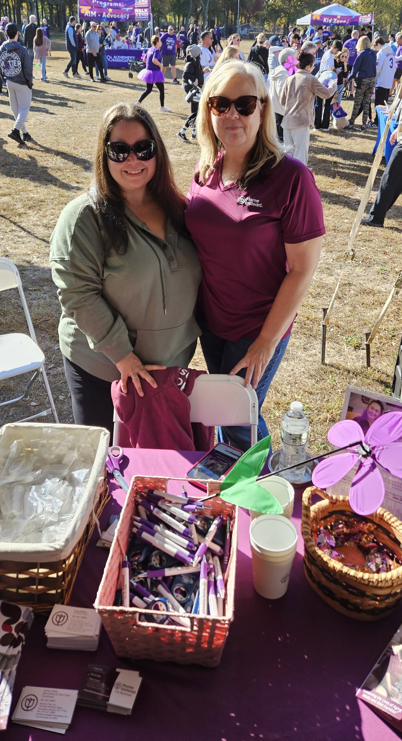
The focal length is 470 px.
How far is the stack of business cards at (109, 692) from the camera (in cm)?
90.7
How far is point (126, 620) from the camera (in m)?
0.890
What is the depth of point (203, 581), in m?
0.970
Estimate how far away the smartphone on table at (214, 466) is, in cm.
144.8
